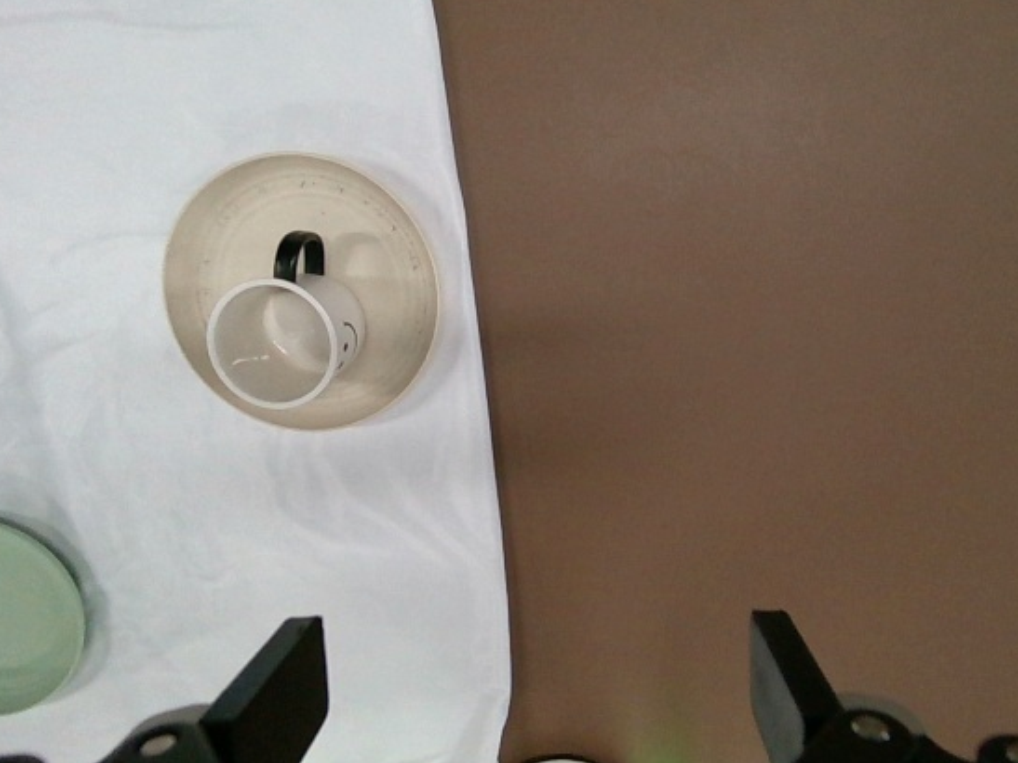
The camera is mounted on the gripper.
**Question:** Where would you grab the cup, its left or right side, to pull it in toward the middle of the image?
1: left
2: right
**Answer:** 2

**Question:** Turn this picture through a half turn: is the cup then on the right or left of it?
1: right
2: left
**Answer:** 1

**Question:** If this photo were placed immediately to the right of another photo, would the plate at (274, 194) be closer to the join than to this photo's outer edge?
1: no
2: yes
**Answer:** 2

